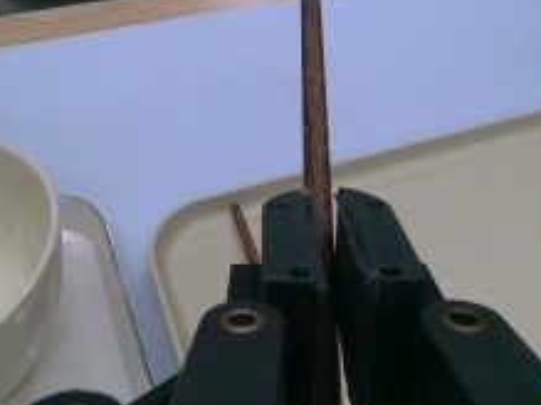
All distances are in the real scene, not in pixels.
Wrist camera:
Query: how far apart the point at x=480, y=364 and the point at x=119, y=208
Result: around 24.3 cm
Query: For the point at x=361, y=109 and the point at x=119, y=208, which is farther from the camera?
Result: the point at x=361, y=109
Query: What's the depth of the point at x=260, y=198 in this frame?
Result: around 28.4 cm
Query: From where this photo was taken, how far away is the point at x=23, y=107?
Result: around 33.9 cm
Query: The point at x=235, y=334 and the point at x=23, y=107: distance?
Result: around 32.0 cm
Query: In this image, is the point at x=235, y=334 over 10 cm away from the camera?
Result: nope
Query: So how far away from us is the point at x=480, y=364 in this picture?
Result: around 6.2 cm
